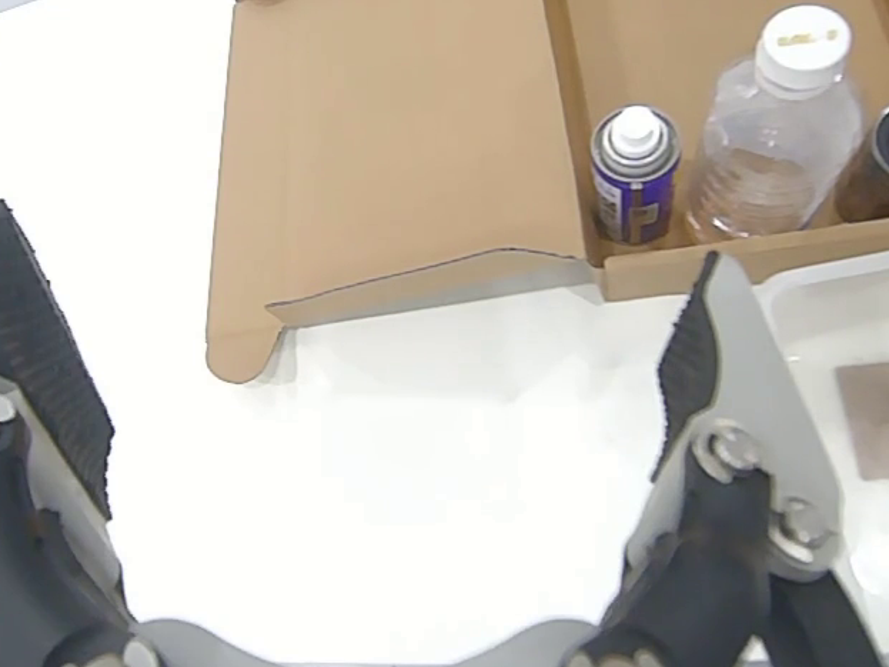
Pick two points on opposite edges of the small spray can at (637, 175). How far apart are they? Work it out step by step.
Actual size ≈ 4.1 cm
Opposite edges: (594, 175), (675, 175)
Apparent size = 675 - 594 = 81 px
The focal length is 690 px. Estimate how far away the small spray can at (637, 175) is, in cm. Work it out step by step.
Distance = focal length · actual size / apparent size = 690 · 4.1 / 81 = 34.9 cm
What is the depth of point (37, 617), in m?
0.066
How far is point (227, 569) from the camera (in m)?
0.428
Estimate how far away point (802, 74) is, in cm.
24.9
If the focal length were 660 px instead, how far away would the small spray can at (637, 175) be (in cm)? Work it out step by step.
Distance = focal length · actual size / apparent size = 660 · 4.1 / 81 = 33.4 cm
